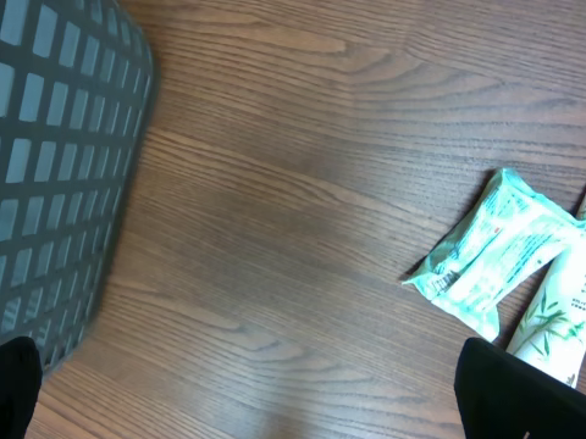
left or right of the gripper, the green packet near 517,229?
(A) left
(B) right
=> B
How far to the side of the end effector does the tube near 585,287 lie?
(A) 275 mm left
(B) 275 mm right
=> B
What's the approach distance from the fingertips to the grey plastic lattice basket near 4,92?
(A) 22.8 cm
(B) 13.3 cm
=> B
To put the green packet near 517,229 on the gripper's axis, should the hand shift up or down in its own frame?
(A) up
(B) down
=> B
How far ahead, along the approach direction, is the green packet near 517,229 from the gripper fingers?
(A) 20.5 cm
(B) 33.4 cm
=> A
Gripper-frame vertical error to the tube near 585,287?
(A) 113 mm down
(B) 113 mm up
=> A
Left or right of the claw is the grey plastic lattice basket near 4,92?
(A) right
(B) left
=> B
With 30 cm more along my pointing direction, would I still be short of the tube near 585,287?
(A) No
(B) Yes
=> A
